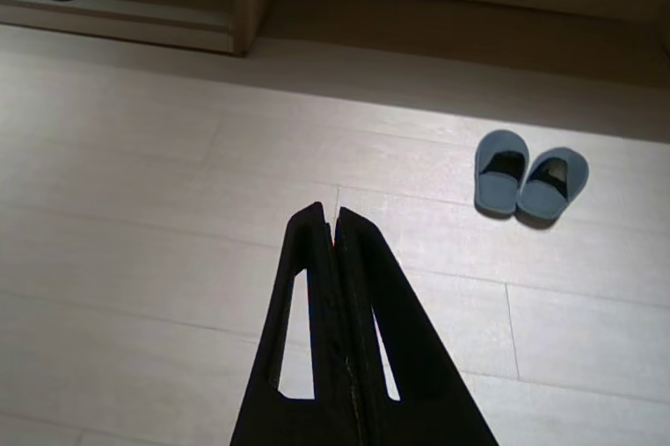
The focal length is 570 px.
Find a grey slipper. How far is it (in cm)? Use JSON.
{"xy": [501, 152], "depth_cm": 114.5}
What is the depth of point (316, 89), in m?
1.368
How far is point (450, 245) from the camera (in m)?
1.036
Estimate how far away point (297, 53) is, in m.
1.483
